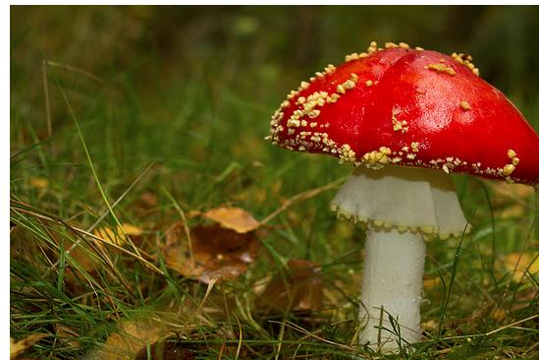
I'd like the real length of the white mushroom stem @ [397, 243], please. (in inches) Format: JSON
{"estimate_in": 3.1}
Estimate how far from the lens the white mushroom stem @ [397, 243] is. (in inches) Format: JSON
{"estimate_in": 18.0}
